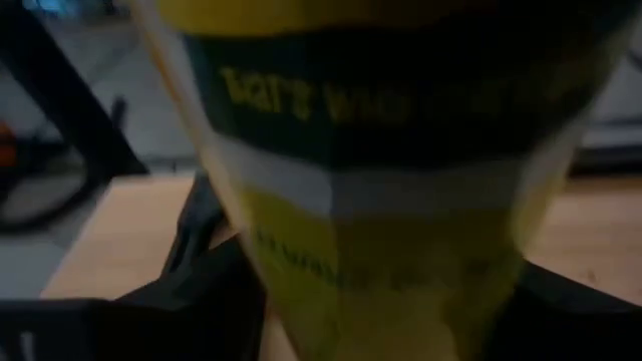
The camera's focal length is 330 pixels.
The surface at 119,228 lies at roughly 0.28 meters from the camera.
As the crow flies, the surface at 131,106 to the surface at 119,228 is 2.09 meters.
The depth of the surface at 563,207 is 0.22 meters.
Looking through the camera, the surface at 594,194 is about 0.23 meters away.
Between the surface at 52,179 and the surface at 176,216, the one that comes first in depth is the surface at 176,216.
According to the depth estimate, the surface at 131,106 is 2.02 meters from the camera.
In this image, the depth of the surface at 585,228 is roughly 0.21 meters.
